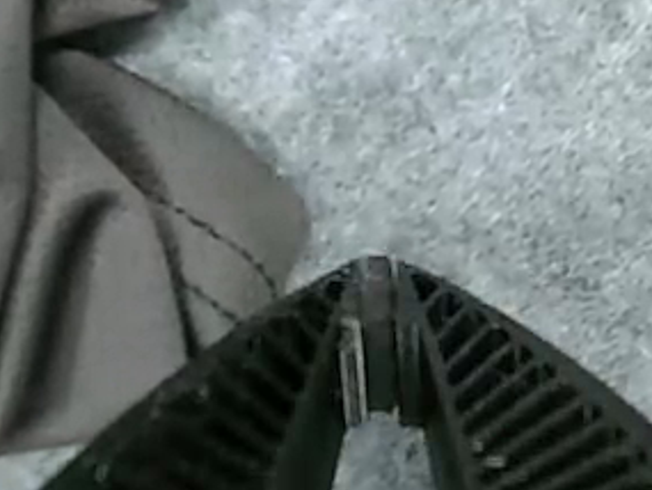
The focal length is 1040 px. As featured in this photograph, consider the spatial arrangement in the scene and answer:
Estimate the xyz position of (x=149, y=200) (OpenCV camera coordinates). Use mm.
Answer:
(-23, -6, 140)

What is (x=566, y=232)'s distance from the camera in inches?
6.47

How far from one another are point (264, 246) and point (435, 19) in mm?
42

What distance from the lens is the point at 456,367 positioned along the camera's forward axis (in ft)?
0.365

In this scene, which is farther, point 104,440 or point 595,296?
point 595,296

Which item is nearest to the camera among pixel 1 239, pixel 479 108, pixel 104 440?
pixel 104 440

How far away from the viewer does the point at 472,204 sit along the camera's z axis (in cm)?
16.0

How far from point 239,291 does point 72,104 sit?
0.033m

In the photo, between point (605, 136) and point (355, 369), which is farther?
point (605, 136)

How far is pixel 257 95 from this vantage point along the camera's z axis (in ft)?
0.500

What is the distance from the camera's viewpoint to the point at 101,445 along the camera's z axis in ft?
0.328

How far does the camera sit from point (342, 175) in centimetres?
15.6

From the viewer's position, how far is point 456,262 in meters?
0.163

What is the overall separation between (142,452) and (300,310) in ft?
0.092

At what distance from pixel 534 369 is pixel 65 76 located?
0.233 ft

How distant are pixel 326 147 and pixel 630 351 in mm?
62

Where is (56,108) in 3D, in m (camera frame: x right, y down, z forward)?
(-0.033, -0.017, 0.131)

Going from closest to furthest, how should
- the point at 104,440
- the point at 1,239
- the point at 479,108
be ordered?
the point at 104,440 → the point at 1,239 → the point at 479,108

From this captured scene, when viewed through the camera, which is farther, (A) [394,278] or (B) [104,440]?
(A) [394,278]

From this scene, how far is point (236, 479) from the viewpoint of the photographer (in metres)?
0.097

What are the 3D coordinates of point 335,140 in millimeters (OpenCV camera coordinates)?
(1, -15, 155)

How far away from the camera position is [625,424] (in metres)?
0.097
